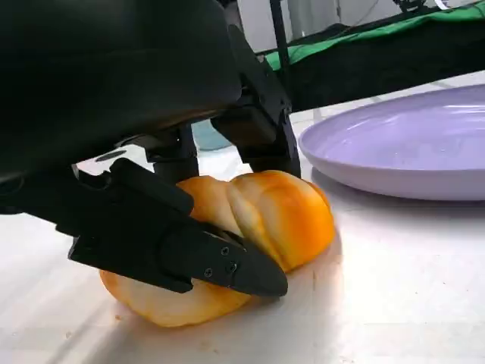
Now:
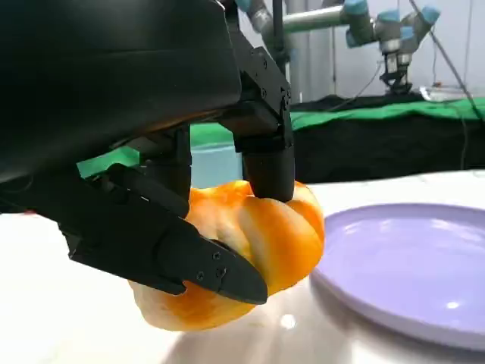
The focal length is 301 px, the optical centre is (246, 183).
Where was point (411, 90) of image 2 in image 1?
[425, 4]
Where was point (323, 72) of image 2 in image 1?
[325, 3]
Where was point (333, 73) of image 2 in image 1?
[338, 4]
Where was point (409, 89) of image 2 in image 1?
[423, 4]
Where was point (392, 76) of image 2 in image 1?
out of view
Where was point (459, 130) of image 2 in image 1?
[481, 33]
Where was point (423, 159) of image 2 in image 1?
[440, 73]
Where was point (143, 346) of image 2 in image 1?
hidden
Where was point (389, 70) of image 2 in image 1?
out of view
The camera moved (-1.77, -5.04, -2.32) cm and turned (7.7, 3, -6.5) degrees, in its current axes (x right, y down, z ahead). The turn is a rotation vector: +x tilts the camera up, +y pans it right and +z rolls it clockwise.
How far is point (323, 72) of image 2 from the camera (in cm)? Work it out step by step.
In image 1: (325, 3)
Lens distortion: small
Without the rotation = (325, 3) rotated by (-7.7, -3, 6.5) degrees = (320, 64)
Disparity in y = 64 - 72 = -8 px, too small to triangulate
Depth ≈ 201.9 cm
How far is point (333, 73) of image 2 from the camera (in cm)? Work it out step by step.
In image 1: (338, 4)
Lens distortion: small
Without the rotation = (338, 4) rotated by (-7.7, -3, 6.5) degrees = (332, 67)
Disparity in y = 67 - 73 = -6 px, too small to triangulate
Depth ≈ 201.0 cm
